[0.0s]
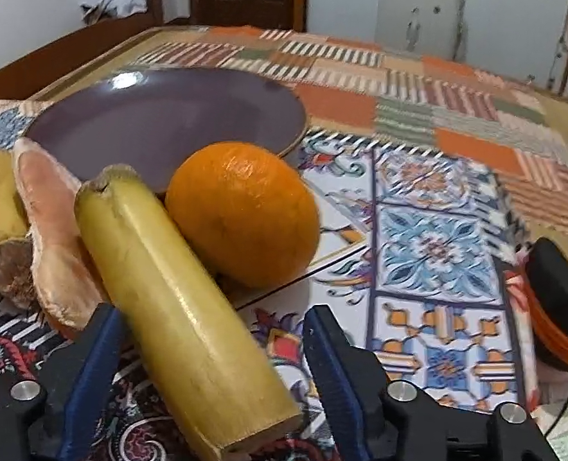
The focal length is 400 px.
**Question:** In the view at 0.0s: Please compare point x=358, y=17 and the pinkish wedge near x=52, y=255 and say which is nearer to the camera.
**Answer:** Pretty sure it's the pinkish wedge near x=52, y=255.

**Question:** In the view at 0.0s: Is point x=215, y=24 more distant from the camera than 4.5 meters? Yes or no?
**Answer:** no

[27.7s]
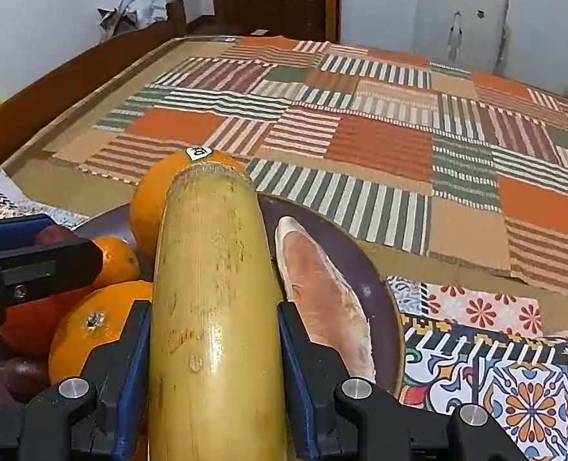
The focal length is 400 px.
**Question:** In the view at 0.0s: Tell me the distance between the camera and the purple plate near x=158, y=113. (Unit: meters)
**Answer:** Somewhere near 0.282 meters.

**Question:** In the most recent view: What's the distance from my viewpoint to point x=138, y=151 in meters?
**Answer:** Maybe 0.660 meters.

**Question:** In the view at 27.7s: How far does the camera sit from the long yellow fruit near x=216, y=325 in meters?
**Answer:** About 0.089 meters.

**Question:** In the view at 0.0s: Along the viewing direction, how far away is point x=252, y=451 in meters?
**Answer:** Roughly 0.117 meters.

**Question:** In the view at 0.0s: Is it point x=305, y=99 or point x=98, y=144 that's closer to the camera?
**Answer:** Point x=98, y=144 is nearer the lens.

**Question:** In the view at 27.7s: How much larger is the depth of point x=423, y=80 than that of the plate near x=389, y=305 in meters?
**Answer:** Estimated 0.737 meters.

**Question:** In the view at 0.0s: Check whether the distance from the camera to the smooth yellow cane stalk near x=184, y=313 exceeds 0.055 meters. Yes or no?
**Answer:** yes

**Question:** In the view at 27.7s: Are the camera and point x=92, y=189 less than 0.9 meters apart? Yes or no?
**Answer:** yes

